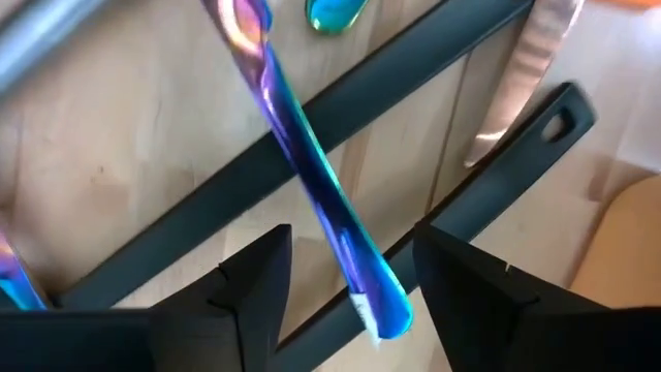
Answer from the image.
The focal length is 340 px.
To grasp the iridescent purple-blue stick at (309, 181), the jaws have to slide left.
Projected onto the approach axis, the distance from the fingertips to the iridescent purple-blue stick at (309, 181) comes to 3.1 cm.
